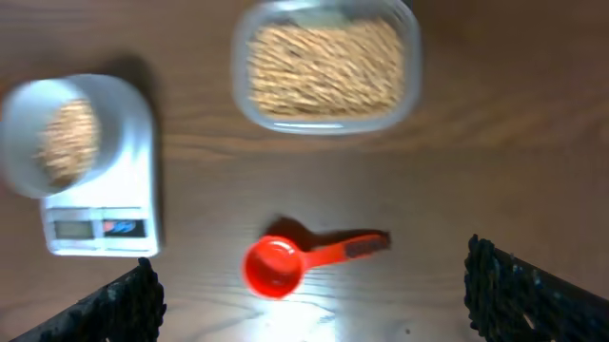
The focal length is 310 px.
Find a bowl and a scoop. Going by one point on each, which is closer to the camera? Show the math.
Bowl: pixel (402, 19), depth ≈ 26.2 cm
Scoop: pixel (278, 264), depth ≈ 33.3 cm
Compare the depths: 26.2 < 33.3
Closer to the camera: bowl
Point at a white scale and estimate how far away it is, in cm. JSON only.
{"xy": [100, 218], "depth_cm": 37.5}
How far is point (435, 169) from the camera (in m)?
0.322
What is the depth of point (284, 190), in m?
0.352
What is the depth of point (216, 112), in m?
0.367
